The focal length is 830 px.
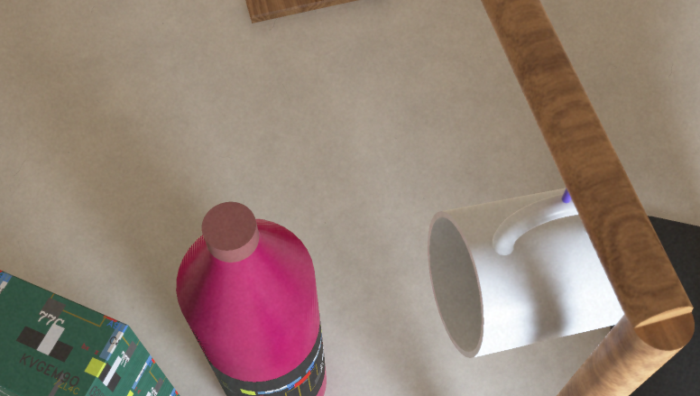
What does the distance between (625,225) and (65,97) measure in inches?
27.87

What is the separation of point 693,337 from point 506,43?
1.614 feet

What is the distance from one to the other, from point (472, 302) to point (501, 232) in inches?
3.49

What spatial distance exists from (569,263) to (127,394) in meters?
0.262

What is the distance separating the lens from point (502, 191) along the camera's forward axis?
2.688ft

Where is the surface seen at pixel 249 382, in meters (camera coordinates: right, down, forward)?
(-0.070, 0.128, 0.576)

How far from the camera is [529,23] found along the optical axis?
0.346m

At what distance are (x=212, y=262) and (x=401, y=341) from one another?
314 millimetres

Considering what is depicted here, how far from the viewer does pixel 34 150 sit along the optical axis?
33.28 inches

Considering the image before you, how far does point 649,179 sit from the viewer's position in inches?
32.46

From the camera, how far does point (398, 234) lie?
0.798 m

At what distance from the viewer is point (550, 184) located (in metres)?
0.823

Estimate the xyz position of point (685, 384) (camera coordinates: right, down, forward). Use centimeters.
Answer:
(29.1, 16.2, 71.8)

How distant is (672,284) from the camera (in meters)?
0.292

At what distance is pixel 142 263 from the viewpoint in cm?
78.6

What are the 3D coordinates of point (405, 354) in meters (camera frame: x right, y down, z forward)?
(0.050, 0.141, 0.742)

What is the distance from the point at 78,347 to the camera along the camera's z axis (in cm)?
43.9

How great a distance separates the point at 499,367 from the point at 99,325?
404 millimetres
